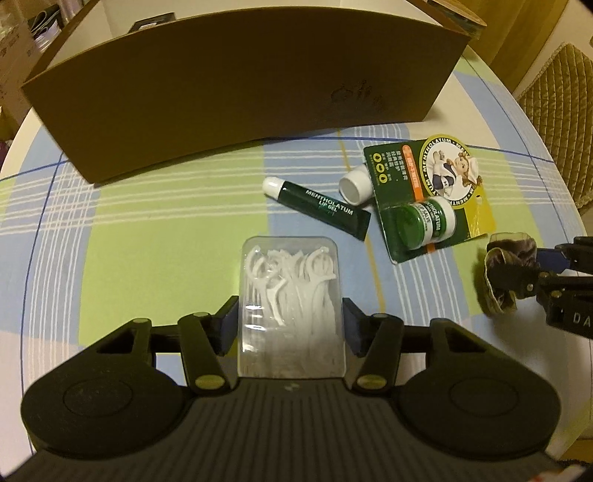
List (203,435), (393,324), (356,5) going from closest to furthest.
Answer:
(203,435) < (393,324) < (356,5)

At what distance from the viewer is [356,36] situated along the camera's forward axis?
0.143m

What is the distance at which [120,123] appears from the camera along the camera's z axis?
15.0 cm

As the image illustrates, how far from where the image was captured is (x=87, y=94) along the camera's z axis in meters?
0.117

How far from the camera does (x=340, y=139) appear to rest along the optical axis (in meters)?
0.232

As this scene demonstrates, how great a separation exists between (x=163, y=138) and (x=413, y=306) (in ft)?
0.709

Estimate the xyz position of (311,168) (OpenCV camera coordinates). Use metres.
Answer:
(0.016, -0.053, 0.216)

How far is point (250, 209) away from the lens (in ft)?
0.642

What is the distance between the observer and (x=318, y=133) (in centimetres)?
23.3

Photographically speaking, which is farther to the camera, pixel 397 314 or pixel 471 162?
pixel 471 162

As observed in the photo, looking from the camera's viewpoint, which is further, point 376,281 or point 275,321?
point 376,281

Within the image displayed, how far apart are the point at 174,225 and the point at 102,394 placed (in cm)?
15.2

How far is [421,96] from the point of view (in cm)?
21.4

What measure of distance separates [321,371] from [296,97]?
0.179 m

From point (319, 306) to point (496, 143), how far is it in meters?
0.311

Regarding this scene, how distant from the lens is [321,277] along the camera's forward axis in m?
0.143

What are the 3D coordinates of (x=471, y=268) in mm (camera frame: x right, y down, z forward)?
(147, 27, 189)

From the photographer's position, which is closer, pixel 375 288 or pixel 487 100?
pixel 375 288

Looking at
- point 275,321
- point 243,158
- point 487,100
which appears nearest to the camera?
point 275,321

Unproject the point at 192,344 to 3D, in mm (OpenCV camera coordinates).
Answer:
(-30, 33, 76)

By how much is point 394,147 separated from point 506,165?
0.617 ft

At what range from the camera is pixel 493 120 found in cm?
27.9

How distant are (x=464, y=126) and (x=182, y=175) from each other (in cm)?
30.9
